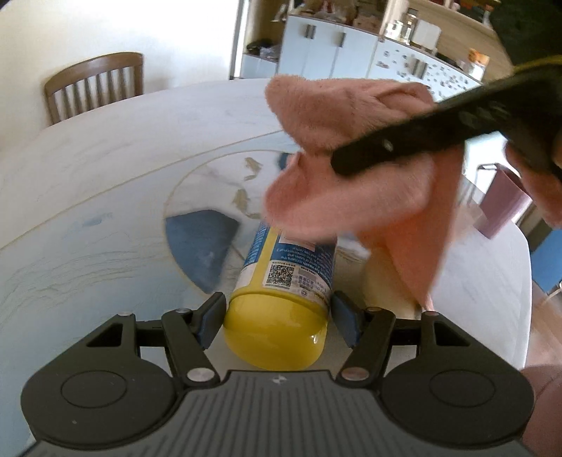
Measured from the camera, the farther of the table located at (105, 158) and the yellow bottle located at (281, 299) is the table.
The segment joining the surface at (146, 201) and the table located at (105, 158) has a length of 5.0 inches.
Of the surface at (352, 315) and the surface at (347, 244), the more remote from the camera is the surface at (347, 244).
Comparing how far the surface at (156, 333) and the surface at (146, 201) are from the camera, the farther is the surface at (146, 201).
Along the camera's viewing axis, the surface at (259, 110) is 18.0 inches out.
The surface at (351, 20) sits 69.3 inches from the camera.
